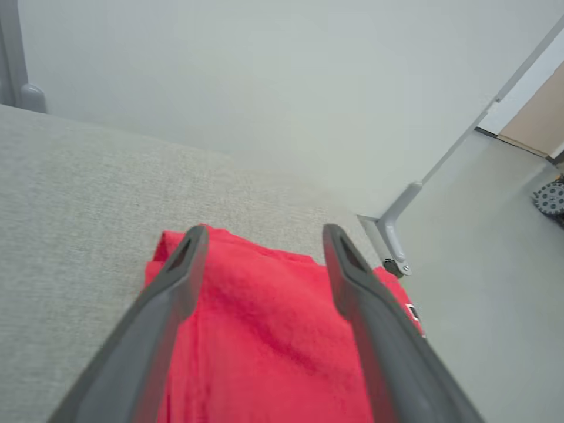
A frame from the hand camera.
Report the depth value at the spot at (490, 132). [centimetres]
The depth is 284.2cm.
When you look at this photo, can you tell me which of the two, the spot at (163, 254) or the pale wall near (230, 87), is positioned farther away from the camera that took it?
The more distant is the pale wall near (230, 87).
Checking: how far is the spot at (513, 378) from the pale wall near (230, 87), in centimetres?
Just about 103.3cm.
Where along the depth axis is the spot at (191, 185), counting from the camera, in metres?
About 0.277m from the camera.
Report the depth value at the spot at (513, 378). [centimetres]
The spot at (513, 378) sits about 81.6cm away.
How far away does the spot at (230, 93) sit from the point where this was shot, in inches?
Approximately 22.3in.
